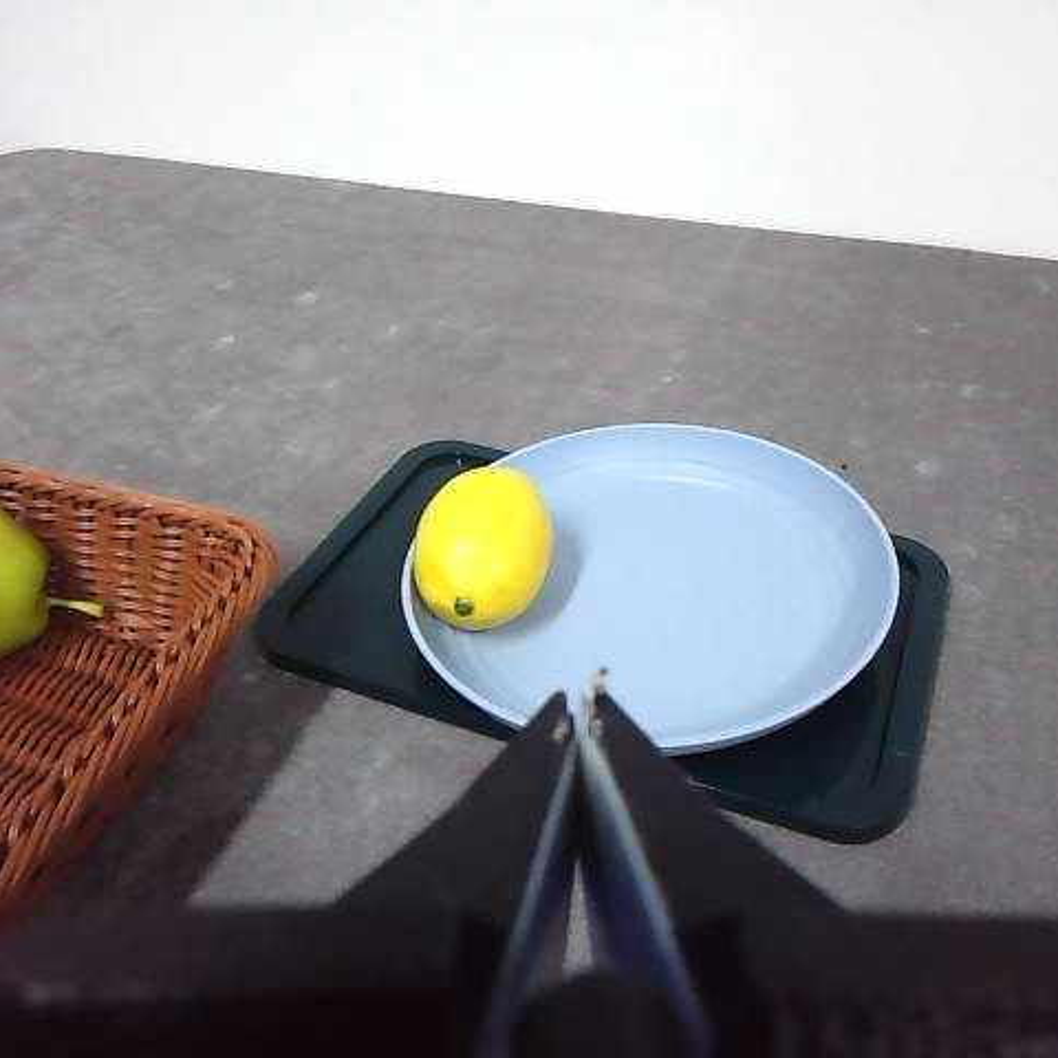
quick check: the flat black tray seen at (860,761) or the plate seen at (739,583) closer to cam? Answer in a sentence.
Checking the flat black tray seen at (860,761) against the plate seen at (739,583), the one with less depth is the flat black tray.

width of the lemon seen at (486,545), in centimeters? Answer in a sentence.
The width across the lemon seen at (486,545) works out to 5.4cm.

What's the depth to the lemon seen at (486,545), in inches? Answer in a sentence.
The distance between the lens and the lemon seen at (486,545) is 14.9in.

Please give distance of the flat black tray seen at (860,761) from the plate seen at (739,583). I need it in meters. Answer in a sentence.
From the flat black tray seen at (860,761) to the plate seen at (739,583) it is 0.094m.

